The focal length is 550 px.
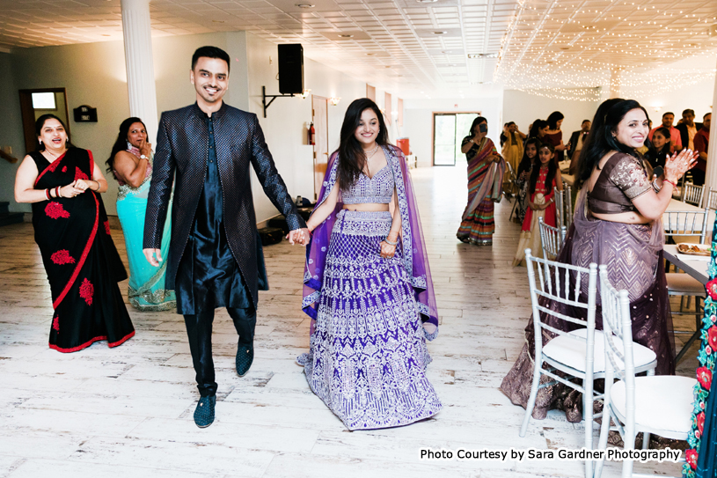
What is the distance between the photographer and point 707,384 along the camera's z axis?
1.50 meters

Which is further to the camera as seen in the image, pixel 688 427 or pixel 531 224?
pixel 531 224

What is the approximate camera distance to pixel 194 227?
8.11ft

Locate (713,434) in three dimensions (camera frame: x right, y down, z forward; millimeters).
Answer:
(957, 526, 1472)

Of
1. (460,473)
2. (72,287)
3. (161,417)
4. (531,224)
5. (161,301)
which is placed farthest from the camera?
(531,224)

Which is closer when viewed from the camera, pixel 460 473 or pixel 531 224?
pixel 460 473

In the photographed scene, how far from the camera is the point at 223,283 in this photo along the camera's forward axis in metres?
2.55

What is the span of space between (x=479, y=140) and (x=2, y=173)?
27.2 ft

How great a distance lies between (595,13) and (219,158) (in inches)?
241

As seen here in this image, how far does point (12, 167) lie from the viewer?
9641 millimetres

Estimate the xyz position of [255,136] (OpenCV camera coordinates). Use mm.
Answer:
(-486, -482, 2582)

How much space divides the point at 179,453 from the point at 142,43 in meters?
4.65

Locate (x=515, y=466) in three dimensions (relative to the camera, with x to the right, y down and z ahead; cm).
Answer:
(64, 92, 222)

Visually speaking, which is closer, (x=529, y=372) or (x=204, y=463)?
(x=204, y=463)

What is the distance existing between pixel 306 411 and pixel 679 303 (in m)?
3.38

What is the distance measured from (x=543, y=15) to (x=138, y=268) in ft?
18.6

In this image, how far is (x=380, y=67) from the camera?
1231 cm

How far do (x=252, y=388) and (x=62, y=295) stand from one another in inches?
60.4

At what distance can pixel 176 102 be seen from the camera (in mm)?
8242

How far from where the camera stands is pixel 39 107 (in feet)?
30.2

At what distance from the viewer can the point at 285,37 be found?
8.33 metres

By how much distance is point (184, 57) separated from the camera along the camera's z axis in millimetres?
8023

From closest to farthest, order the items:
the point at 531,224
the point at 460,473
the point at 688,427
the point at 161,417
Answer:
the point at 688,427
the point at 460,473
the point at 161,417
the point at 531,224
